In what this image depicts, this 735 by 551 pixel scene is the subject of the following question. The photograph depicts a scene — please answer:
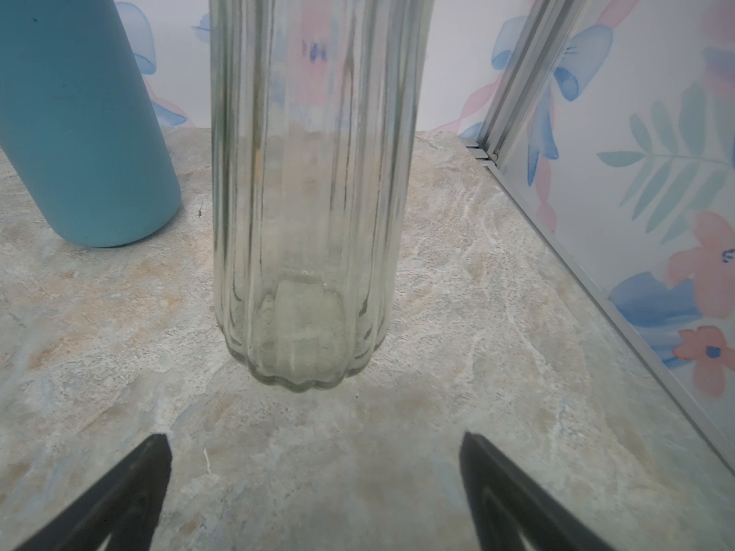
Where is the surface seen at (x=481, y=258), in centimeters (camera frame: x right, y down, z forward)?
(9.3, -1.4, 28.4)

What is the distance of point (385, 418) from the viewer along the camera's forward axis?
179mm

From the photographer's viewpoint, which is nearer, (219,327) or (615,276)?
(219,327)

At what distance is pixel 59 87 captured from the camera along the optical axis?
141 mm

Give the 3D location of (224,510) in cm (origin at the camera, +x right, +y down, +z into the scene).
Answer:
(-6.7, 10.3, 13.5)

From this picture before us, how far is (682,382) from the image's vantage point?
0.301m

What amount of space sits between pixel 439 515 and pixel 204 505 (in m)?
0.112

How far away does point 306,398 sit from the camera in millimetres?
176

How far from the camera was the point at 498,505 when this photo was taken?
0.073 metres

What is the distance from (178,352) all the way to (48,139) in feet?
0.462

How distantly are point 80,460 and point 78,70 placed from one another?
19.2cm

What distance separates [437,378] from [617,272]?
0.249 meters

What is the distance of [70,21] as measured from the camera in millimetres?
133

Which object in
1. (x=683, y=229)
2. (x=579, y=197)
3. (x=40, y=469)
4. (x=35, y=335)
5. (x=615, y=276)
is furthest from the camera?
(x=579, y=197)

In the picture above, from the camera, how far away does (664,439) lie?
0.690 ft

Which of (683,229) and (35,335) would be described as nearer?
(35,335)

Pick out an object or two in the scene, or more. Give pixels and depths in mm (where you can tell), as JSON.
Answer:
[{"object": "blue vase", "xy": [55, 119], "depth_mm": 148}, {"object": "clear ribbed glass vase", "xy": [308, 190]}]

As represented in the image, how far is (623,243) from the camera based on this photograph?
339 millimetres
